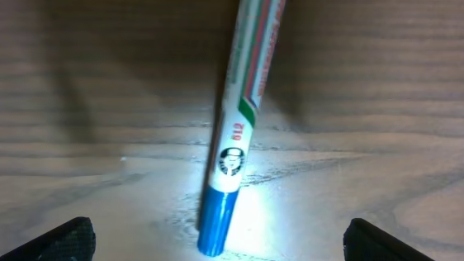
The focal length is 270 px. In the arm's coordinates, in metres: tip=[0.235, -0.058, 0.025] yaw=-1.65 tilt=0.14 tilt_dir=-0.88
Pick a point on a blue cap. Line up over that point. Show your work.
Blue cap: at (224, 206)
Going straight down, the gripper lands at: (208, 194)
Error right in the image ≈ 0.007 m
Error up in the image ≈ -0.005 m
Image right, in the arm's axes = (cos(yaw), sin(yaw)) = (cos(-1.65), sin(-1.65)) = (-0.079, -0.997)
Image up, in the arm's axes = (-sin(yaw), cos(yaw)) = (0.997, -0.079)
Move = error right × image right + error up × image up = 0.007 × (-0.079, -0.997) + (-0.005) × (0.997, -0.079) = (-0.006, -0.007) m
New position = tip + move = (0.235, -0.058) + (-0.006, -0.007) = (0.229, -0.065) m
Length of the move = √((-0.006)² + (-0.007)²) = 0.009 m
Lined up before the move (within 0.02 m)? 0.009 < 0.02, so yes
